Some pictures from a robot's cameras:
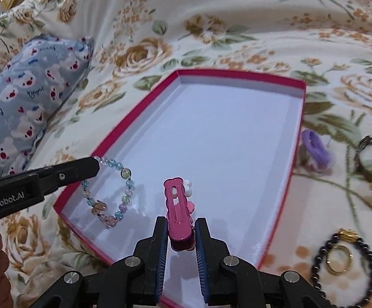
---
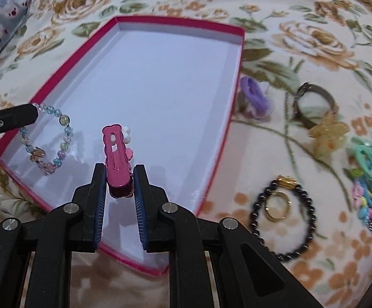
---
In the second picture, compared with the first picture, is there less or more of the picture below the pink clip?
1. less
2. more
2. more
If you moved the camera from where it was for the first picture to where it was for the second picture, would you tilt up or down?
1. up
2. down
2. down
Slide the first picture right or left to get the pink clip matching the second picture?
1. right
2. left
2. left
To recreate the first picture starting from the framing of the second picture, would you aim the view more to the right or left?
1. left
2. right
1. left
